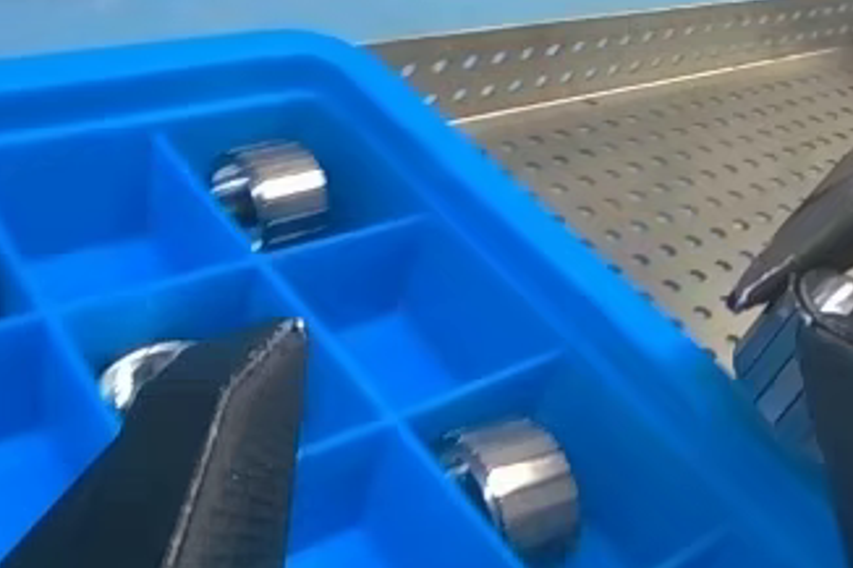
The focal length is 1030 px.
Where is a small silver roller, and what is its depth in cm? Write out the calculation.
Pixel: (511, 469)
Opposite edges: (479, 428), (571, 545)
Apparent size = √((571 − 479)² + (545 − 428)²) = 149 px
Actual size ≈ 3.2 cm
Distance from the camera = focal length × actual size / apparent size = 1030 × 3.2 / 149 = 22.1 cm
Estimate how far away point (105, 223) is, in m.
0.271
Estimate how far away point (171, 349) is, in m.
0.235
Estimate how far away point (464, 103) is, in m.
0.397
